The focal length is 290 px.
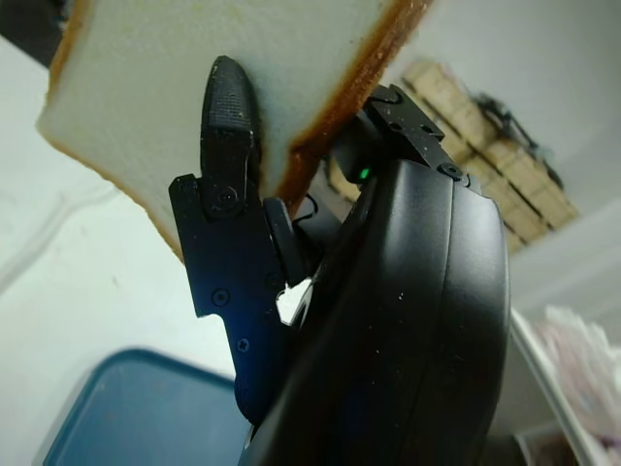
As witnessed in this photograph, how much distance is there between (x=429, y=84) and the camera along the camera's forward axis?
3.318 metres

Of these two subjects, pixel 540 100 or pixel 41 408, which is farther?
pixel 540 100

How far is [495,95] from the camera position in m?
3.043

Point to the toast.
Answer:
(194, 86)

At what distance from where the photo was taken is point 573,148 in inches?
119.58

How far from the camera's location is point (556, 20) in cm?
251.8

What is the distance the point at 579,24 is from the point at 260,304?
12.894 feet

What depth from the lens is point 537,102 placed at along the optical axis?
2.932m

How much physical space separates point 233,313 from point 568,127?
4.153 metres

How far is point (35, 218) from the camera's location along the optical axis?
0.290 metres

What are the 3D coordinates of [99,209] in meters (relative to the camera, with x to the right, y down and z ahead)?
(-0.239, -0.022, 0.346)

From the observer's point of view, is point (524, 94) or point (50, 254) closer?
point (50, 254)

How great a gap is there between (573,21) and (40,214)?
12.901 feet

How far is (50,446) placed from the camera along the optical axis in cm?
19.5

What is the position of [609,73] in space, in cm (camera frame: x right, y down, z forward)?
(291.5, -145.5, 260.1)

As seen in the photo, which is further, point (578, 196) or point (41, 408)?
point (578, 196)

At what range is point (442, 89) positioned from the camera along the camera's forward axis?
3280 millimetres

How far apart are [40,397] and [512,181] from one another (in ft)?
13.337
